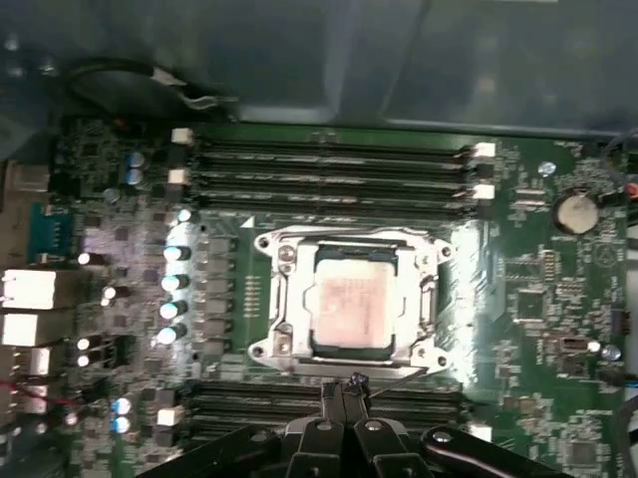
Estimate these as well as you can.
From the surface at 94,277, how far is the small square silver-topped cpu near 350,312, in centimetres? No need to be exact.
14cm or so.
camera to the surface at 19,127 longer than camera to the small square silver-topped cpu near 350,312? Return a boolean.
false
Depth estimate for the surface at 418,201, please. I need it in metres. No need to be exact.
The camera is 0.21m from the surface at 418,201.
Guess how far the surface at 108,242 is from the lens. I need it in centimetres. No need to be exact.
That's 21cm.
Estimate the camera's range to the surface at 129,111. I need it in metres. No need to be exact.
About 0.20m from the camera.
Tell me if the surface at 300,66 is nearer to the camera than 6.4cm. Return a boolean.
false
